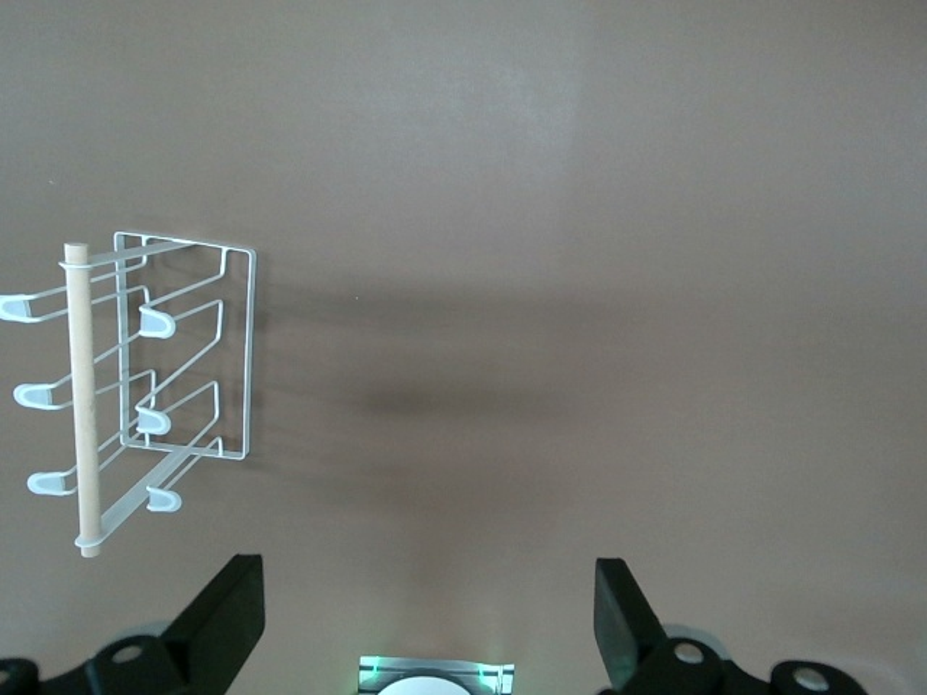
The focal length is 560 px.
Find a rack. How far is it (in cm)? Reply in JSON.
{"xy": [197, 391], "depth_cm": 58.2}
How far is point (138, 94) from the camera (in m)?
0.51
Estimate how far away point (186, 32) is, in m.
0.50
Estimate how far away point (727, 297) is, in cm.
57.2
